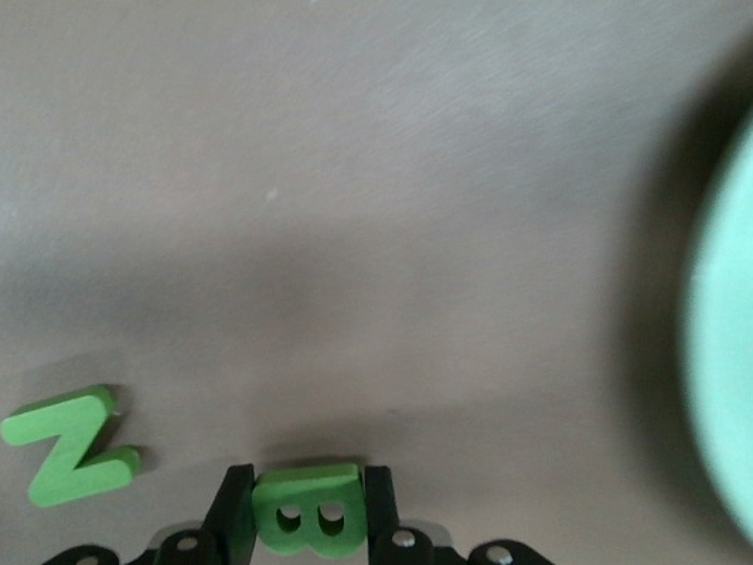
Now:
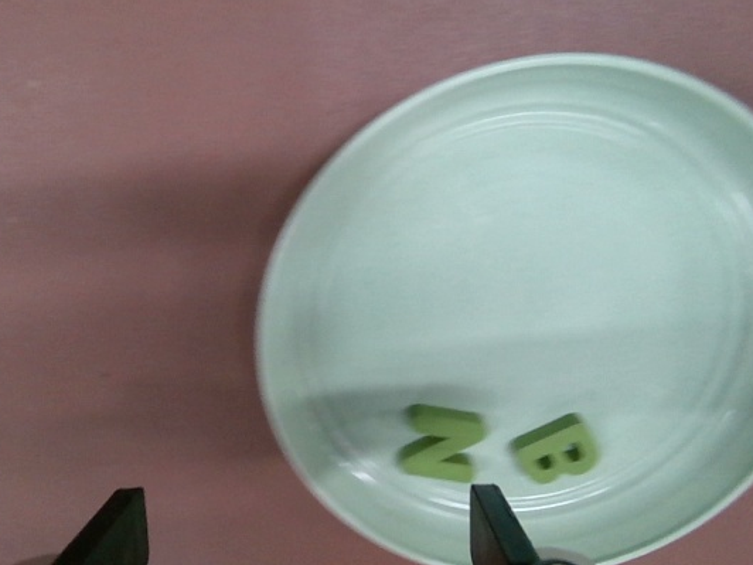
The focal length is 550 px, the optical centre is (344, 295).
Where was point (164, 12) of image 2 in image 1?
out of view
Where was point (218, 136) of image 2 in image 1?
[576, 57]
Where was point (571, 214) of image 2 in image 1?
out of view
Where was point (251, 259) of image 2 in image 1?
[612, 224]
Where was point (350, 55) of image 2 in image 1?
out of view
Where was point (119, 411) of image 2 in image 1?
[415, 463]
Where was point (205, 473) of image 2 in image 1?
[530, 538]
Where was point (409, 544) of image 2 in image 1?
out of view
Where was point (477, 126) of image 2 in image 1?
out of view
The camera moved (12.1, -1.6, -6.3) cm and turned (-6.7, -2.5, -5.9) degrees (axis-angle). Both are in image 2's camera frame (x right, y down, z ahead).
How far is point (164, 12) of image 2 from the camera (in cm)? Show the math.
Match in image 1: out of view, so can't triangulate
Depth ≈ 18.6 cm
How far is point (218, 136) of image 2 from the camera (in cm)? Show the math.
Match in image 1: (576, 57)
Lens distortion: small
Corrected for the turn = (576, 57) rotated by (6.7, 2.5, 5.9) degrees = (648, -1)
Parallax in x = 648 - 218 = 430 px
Pixels from centre = 648 - 344 = 304 px
Depth = (focal length · move right - pixels from centre · move ahead) / parallax = (550 · 12.1 - 304 · (-6.3)) / 430 = (6655 - (-1915.2)) / 430 = 8570.2 / 430 = 19.9 cm
